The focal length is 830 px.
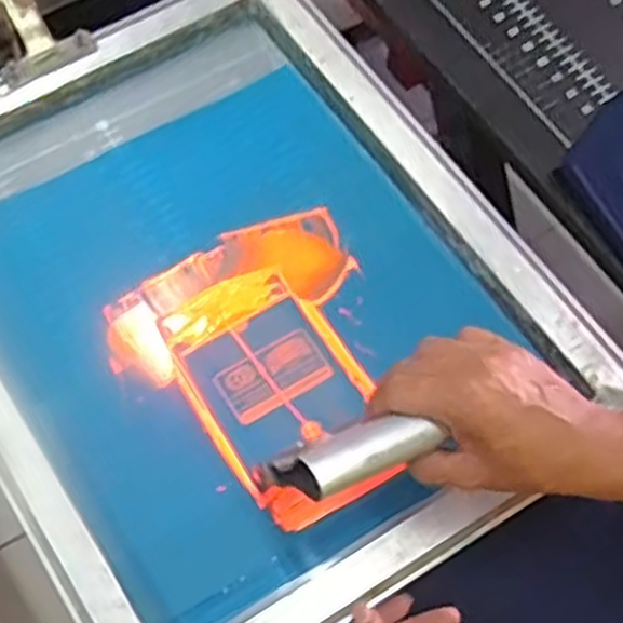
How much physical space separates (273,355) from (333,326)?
51 millimetres

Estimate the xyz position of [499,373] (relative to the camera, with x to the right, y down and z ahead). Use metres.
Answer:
(0.102, 0.036, 0.465)

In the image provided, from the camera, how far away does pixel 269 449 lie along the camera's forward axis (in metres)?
0.58

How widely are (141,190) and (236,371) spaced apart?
0.18 meters

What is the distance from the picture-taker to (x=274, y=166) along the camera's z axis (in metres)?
0.70

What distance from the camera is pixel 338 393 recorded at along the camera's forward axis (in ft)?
1.99

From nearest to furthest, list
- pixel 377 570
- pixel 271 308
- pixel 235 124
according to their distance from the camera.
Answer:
pixel 377 570, pixel 271 308, pixel 235 124

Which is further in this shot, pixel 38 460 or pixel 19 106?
pixel 19 106

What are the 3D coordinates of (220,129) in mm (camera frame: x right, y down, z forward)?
(-79, -150, 724)

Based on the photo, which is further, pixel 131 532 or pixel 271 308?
pixel 271 308

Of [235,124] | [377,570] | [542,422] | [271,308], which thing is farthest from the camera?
[235,124]

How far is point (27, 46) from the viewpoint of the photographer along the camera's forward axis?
708 millimetres

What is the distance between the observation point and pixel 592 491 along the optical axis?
0.45 m

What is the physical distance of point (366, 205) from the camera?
0.68 m

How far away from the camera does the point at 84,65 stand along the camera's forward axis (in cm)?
71.0

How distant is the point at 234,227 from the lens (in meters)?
0.67

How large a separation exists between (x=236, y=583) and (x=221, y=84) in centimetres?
42.4

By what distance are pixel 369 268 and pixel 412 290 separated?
0.124ft

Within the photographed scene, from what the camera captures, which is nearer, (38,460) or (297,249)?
(38,460)

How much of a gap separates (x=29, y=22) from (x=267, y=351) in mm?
345

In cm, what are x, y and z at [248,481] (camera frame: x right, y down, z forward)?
(-4.4, 12.0, 56.8)

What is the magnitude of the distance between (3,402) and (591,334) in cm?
42.0

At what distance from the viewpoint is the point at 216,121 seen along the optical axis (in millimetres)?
727
